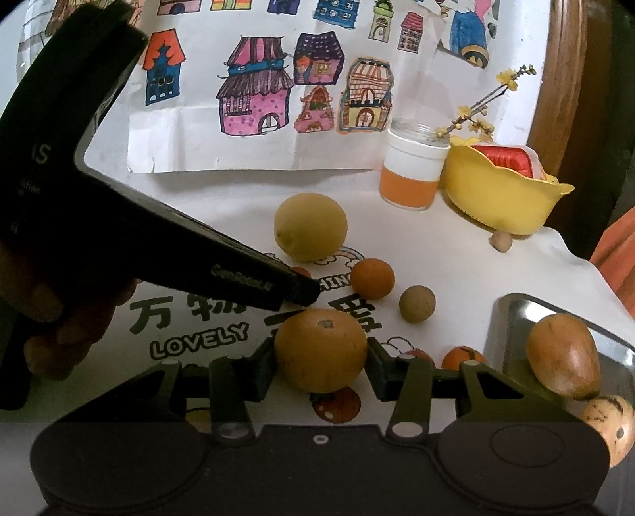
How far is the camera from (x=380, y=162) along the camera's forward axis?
1.268 ft

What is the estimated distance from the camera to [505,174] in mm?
282

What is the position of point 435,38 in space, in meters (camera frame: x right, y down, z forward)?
(0.160, -0.326, 0.290)

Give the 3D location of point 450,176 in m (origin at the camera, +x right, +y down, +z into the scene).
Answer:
(0.180, -0.134, 0.366)

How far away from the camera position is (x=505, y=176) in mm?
284

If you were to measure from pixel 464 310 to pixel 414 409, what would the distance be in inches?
7.41

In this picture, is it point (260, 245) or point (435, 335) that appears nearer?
point (435, 335)

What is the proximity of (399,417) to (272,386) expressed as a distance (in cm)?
10.6

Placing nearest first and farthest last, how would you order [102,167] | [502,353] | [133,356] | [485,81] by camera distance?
[133,356], [502,353], [102,167], [485,81]

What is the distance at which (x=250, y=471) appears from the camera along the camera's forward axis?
4.4cm

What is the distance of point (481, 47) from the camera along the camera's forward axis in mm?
318

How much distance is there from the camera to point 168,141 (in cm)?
25.1

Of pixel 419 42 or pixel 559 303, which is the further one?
pixel 419 42

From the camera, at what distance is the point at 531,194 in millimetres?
282

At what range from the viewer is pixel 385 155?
1.170ft

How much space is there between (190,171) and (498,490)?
34.0cm

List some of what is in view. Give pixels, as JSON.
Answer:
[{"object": "striped pale fruit", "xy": [609, 427]}, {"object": "small red fruit", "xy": [301, 271]}]

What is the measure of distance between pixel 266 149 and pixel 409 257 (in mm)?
189
